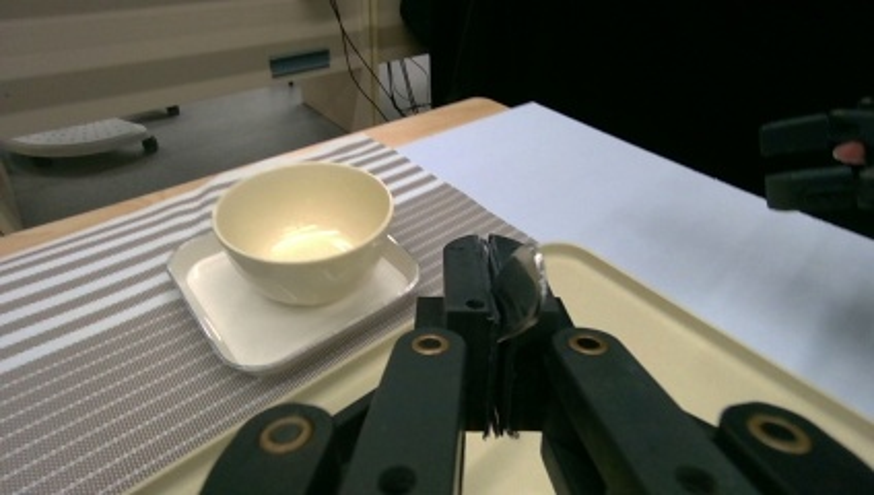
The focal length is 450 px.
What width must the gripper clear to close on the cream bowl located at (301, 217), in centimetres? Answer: A grasp on the cream bowl located at (301, 217) requires a jaw opening of about 11.1 centimetres.
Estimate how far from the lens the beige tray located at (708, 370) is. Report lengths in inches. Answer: The beige tray located at (708, 370) lies at roughly 11.8 inches from the camera.
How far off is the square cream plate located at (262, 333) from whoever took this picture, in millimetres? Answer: Looking through the camera, the square cream plate located at (262, 333) is about 303 millimetres away.
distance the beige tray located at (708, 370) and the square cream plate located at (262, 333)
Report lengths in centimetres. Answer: Measured in 3D, the distance from the beige tray located at (708, 370) to the square cream plate located at (262, 333) is 30.2 centimetres.
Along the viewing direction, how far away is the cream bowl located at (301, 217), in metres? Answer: From the viewpoint of this photo, the cream bowl located at (301, 217) is 0.357 metres away.
